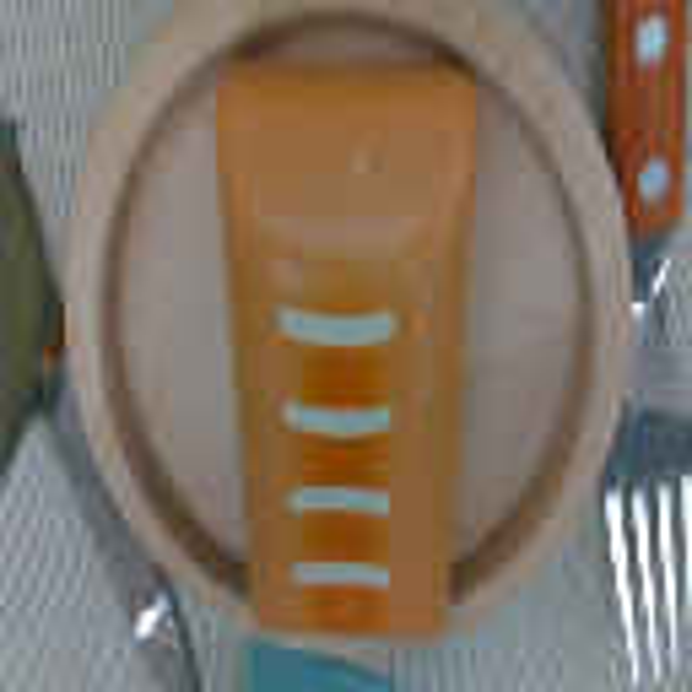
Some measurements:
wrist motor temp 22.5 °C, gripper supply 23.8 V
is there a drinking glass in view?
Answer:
No, no glass visible.
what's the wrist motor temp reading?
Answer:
The wrist motor temp reads 22.5 °C.
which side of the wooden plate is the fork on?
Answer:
The fork is to the right of the wooden plate.
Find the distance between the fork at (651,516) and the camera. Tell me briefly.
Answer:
Approximately 19.9 cm.
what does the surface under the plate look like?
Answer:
It's a pale surface with a woven, ribbed texture.
